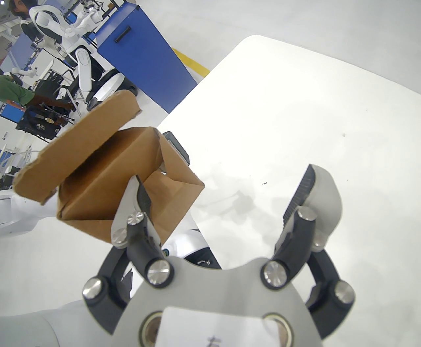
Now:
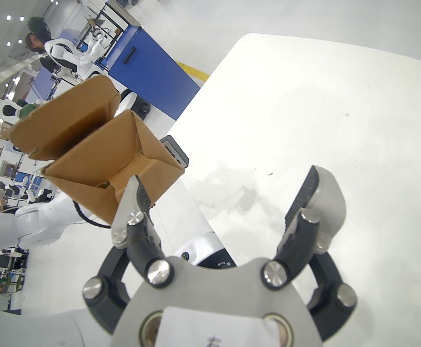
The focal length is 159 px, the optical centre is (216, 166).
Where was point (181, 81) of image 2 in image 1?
[176, 71]
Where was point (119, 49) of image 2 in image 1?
[111, 25]
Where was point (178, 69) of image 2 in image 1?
[174, 57]
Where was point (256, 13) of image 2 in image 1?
[258, 12]
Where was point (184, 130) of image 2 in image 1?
[180, 126]
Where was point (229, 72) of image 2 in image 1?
[231, 71]
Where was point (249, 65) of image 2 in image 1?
[253, 68]
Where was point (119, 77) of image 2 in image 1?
[108, 56]
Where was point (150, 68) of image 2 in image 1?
[144, 51]
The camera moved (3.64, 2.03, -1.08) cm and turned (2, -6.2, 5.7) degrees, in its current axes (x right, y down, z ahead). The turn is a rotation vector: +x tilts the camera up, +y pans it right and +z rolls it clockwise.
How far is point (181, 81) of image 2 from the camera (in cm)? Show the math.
Same point in image 1: (176, 71)
Lens distortion: small
Without the rotation = (176, 71) rotated by (-2, 6.2, -5.7) degrees = (186, 84)
Disparity in x = 186 − 181 = 5 px, too small to triangulate
Depth ≈ 144.4 cm
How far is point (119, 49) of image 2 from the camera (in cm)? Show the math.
Same point in image 1: (111, 25)
Lens distortion: too large to triangulate
Depth ≈ 116.9 cm
